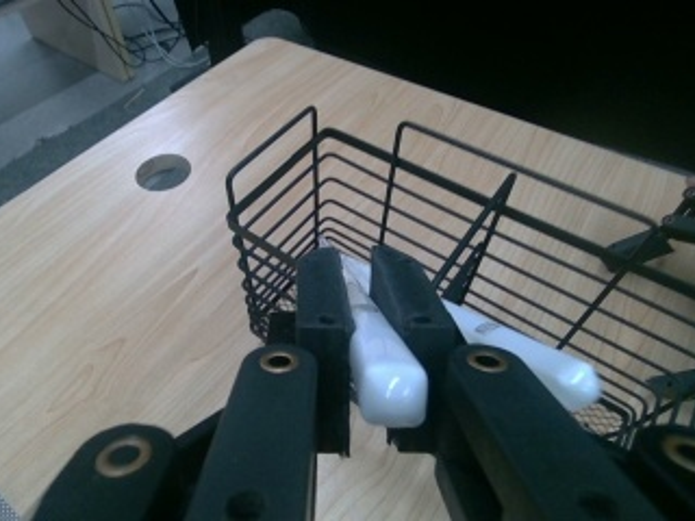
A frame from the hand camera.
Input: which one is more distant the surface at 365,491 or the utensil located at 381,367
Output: The surface at 365,491 is deeper.
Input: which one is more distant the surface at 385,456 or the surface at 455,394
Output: The surface at 385,456 is deeper.
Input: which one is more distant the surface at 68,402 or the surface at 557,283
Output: The surface at 557,283 is deeper.
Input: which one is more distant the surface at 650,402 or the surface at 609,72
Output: The surface at 609,72 is deeper.
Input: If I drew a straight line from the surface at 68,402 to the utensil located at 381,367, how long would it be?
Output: Somewhere around 11.1 inches.
